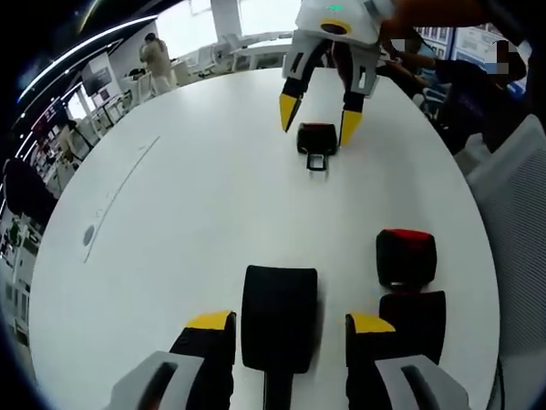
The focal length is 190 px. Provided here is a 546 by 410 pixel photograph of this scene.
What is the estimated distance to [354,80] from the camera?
0.553 feet

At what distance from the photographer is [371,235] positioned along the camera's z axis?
16.1cm

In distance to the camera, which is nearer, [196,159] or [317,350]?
[317,350]

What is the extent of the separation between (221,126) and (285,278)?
11.45 inches

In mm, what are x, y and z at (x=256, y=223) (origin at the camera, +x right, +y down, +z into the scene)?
(-16, 17, 186)

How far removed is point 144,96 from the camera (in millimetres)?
2125

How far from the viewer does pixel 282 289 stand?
0.116m

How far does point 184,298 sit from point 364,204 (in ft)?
0.645

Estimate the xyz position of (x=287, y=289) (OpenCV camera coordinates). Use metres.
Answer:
(0.009, 0.053, 0.115)

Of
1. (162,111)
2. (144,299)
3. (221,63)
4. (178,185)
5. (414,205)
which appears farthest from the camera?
(221,63)

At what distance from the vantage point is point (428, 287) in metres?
0.120

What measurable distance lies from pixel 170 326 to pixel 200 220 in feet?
0.369

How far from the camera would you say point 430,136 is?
25.1 cm

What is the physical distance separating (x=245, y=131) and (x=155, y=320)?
28.0cm

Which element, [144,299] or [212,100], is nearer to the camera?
[144,299]

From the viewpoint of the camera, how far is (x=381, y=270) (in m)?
0.130

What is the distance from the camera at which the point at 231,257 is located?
16.7 centimetres

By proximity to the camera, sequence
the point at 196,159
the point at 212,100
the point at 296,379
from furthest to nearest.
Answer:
the point at 212,100 > the point at 196,159 > the point at 296,379

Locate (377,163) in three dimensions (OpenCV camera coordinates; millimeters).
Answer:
(130, -54, 216)

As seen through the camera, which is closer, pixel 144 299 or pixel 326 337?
pixel 326 337

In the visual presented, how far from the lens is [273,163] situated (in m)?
0.234

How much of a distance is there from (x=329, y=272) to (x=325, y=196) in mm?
80

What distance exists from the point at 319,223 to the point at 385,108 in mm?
318
